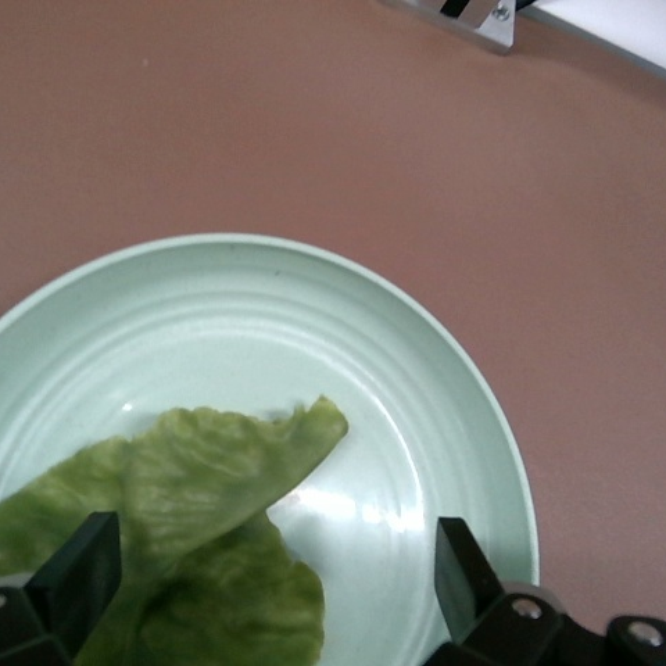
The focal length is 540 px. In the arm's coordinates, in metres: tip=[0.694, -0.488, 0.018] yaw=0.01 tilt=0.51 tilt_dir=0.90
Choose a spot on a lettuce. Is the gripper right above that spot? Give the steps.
Lettuce: at (185, 533)
Spot straight below the gripper: (276, 541)
Offset right in the image ≈ -0.029 m
Offset up in the image ≈ 0.004 m
Image right, in the arm's axes = (cos(yaw), sin(yaw)) = (cos(0.01), sin(0.01)) = (1.000, 0.010)
Image up, in the arm's axes = (-sin(yaw), cos(yaw)) = (-0.010, 1.000)
Move = offset right × image right + offset up × image up = -0.029 × (1.000, 0.010) + 0.004 × (-0.010, 1.000) = (-0.029, 0.004) m
Target = tip + move = (0.694, -0.488) + (-0.029, 0.004) = (0.665, -0.484) m
Length of the move = √((-0.029)² + 0.004²) = 0.029 m
Lined up (within 0.02 m)? 0.029 ≥ 0.02, so no
